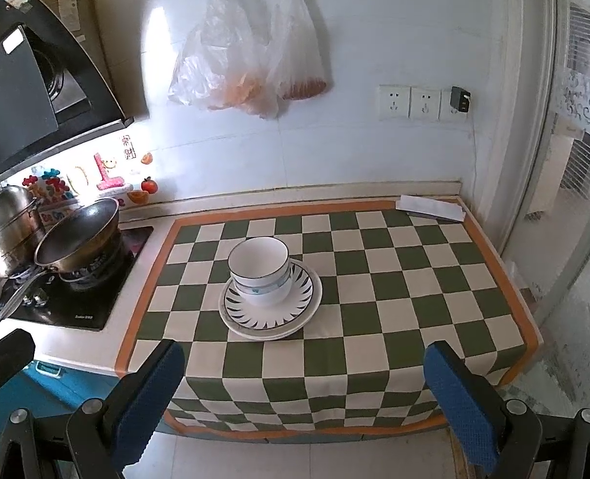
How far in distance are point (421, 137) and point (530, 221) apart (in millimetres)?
391

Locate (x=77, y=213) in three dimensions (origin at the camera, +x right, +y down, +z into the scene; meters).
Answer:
(-0.709, -0.095, 0.793)

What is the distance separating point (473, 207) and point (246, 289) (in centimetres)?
73.2

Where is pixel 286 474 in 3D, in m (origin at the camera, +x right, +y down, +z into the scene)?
(-0.045, 0.919, 0.919)

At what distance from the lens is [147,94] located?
693 millimetres

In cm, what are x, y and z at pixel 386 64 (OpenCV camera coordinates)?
(22.5, -44.6, 64.6)

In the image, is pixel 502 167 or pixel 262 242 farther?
pixel 502 167

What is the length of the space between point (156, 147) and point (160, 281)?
15.74 inches

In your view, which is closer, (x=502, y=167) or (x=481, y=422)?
(x=481, y=422)

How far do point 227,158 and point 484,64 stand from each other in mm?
784

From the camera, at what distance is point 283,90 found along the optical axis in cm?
63.7

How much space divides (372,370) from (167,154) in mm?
786

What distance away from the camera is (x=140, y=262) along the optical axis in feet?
2.54

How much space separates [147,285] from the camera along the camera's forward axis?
0.70 metres

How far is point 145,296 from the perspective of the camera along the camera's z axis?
67.3 cm

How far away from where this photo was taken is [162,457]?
98.5cm

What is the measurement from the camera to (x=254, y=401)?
53.0 cm

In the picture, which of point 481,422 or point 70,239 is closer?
point 481,422

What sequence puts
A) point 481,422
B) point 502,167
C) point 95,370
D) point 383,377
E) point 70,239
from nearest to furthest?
point 481,422, point 383,377, point 95,370, point 502,167, point 70,239

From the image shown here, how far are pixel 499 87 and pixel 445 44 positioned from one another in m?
0.19

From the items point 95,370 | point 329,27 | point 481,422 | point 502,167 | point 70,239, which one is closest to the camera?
point 481,422

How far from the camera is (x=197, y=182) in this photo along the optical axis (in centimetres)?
88.6

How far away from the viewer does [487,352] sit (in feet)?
1.51
